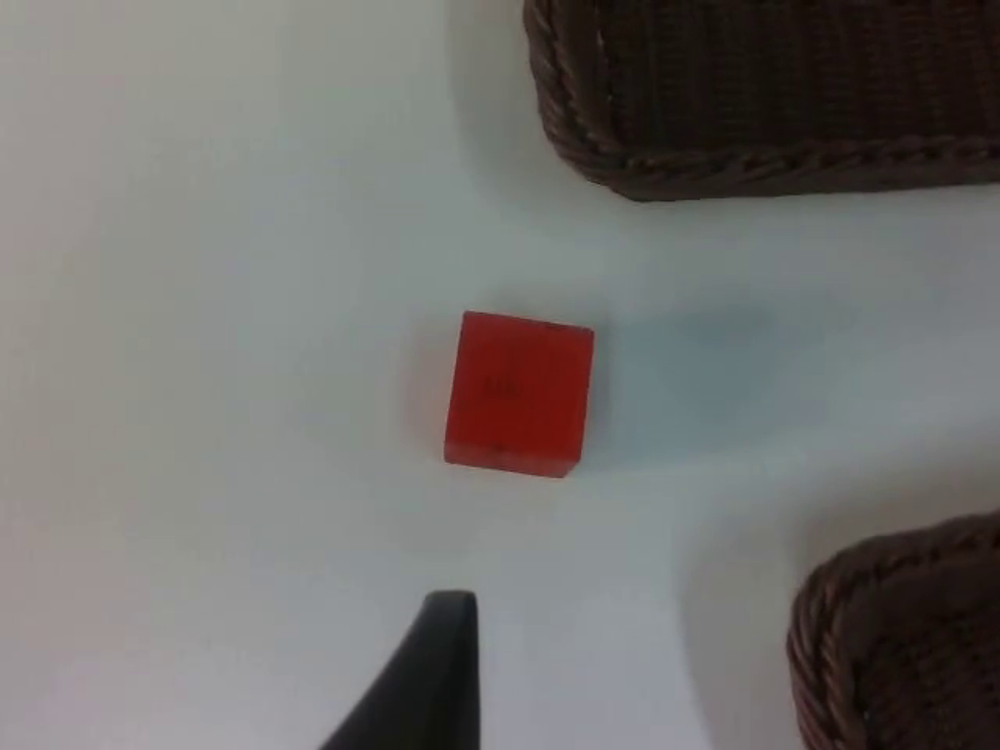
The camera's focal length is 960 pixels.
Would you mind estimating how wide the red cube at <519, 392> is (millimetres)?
The breadth of the red cube at <519, 392> is about 48 millimetres.
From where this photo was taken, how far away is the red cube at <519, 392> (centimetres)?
The estimated depth of the red cube at <519, 392> from the camera is 33.8 centimetres.
